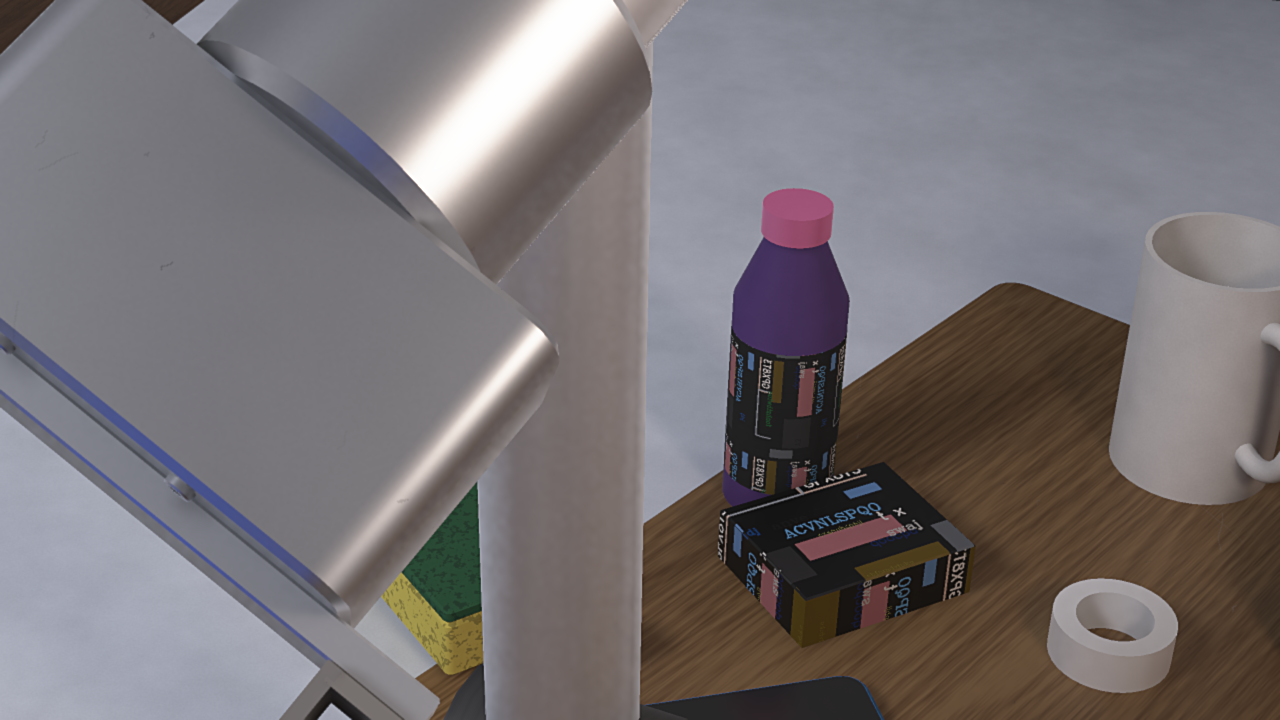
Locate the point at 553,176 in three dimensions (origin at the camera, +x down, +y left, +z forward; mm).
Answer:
(-29, 14, 319)

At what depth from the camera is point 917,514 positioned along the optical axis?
880 mm

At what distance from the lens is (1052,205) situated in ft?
3.91

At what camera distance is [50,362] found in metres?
0.29

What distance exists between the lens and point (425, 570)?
826mm

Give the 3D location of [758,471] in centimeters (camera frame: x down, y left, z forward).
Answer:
(5.0, -5.3, 90.5)

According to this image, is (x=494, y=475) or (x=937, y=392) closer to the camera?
(x=494, y=475)

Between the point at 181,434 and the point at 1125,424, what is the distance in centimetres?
71.8

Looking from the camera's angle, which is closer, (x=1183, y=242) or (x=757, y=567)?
(x=757, y=567)

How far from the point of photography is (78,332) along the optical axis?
11.49 inches

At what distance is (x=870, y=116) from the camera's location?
1.29 metres

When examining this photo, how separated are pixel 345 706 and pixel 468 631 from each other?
512 mm

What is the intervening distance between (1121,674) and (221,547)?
0.59m

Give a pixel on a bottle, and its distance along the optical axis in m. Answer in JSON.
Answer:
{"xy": [786, 353], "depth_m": 0.870}

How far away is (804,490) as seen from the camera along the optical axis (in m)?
0.89

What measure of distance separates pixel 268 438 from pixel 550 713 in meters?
0.32

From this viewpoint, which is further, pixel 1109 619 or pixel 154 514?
pixel 1109 619

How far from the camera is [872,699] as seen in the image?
805 mm
